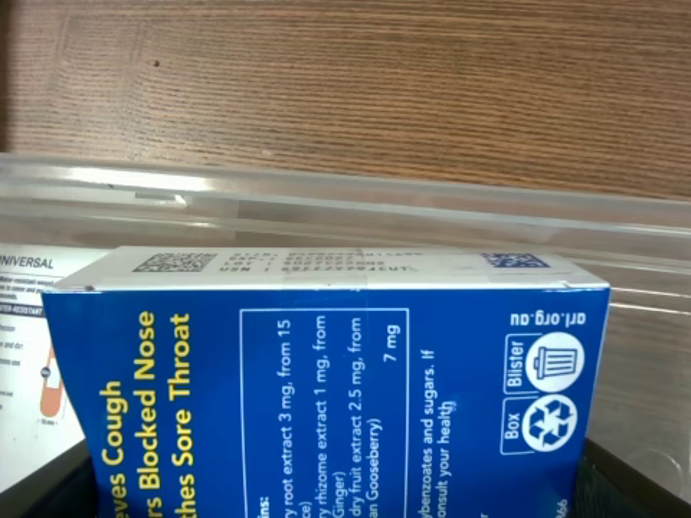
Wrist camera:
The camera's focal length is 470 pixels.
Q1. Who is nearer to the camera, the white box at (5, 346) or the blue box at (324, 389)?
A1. the blue box

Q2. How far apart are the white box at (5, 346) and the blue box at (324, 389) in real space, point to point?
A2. 12.8 cm

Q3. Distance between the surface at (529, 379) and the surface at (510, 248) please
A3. 10.6 cm

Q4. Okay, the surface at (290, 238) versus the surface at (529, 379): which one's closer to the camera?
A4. the surface at (529, 379)

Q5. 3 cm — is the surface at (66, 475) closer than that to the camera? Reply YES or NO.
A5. NO

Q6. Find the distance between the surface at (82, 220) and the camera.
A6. 18.8 cm

